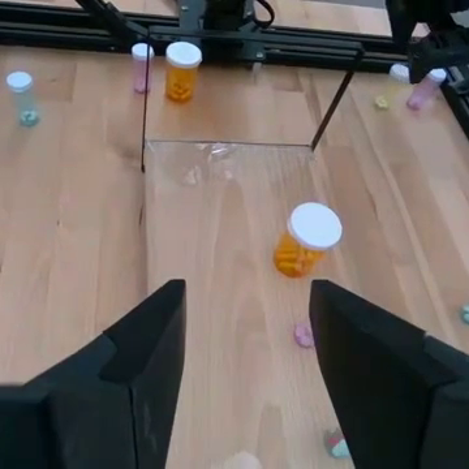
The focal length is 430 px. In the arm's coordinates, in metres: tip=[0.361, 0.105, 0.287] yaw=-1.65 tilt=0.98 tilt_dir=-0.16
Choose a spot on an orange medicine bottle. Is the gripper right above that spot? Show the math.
Orange medicine bottle: at (312, 235)
Going straight down, the gripper lands at: (177, 449)
Offset right in the image ≈ 0.103 m
Offset up in the image ≈ 0.156 m
Image right, in the arm's axes = (cos(yaw), sin(yaw)) = (cos(-1.65), sin(-1.65)) = (-0.079, -0.997)
Image up, in the arm's axes = (-sin(yaw), cos(yaw)) = (0.997, -0.079)
Move = offset right · image right + offset up · image up = 0.103 · (-0.079, -0.997) + 0.156 · (0.997, -0.079) = (0.147, -0.115) m
New position = tip + move = (0.361, 0.105) + (0.147, -0.115) = (0.508, -0.010) m
Distance to move = √(0.147² + (-0.115)²) = 0.187 m
Lined up (within 0.02 m)? 0.187 ≥ 0.02, so no
